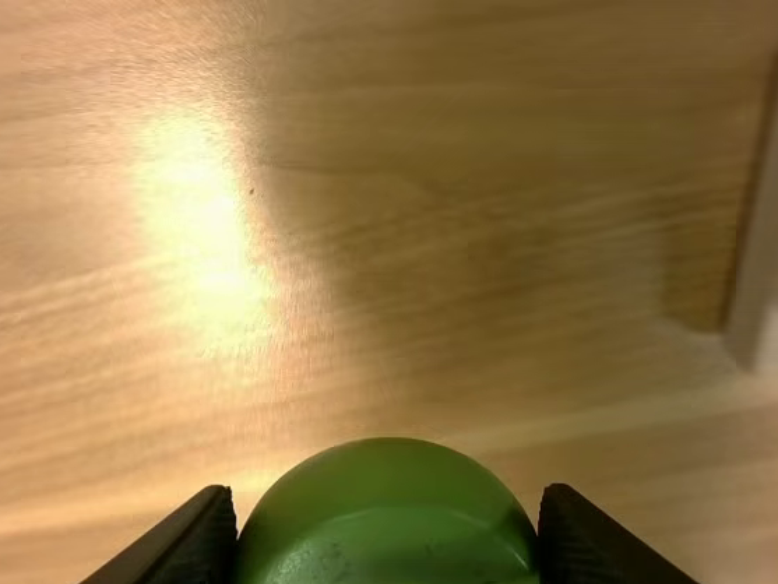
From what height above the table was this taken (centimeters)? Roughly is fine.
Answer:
14 cm
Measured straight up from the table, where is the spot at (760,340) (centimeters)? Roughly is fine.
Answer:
0 cm
